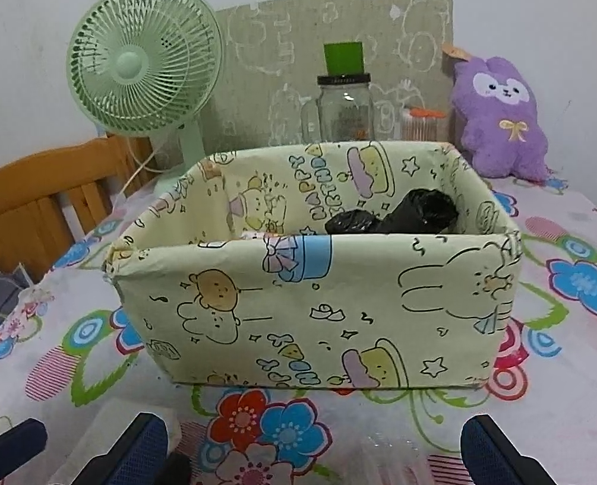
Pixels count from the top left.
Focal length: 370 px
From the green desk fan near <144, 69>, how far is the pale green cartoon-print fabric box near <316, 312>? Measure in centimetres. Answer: The straight-line distance between the green desk fan near <144, 69> and the pale green cartoon-print fabric box near <316, 312> is 38.2 cm.
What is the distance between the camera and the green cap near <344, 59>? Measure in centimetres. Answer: The green cap near <344, 59> appears at a camera distance of 44.3 cm.
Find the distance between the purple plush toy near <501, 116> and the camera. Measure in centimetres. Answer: The distance from the camera to the purple plush toy near <501, 116> is 44.1 cm.
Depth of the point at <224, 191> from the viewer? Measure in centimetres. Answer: The point at <224, 191> has a depth from the camera of 29.6 cm.
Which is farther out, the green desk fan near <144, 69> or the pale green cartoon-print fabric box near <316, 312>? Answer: Of the pair the green desk fan near <144, 69> and the pale green cartoon-print fabric box near <316, 312>, the one farther out is the green desk fan.
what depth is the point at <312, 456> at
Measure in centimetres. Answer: The point at <312, 456> sits 15.9 cm from the camera.
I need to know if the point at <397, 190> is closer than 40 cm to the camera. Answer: Yes
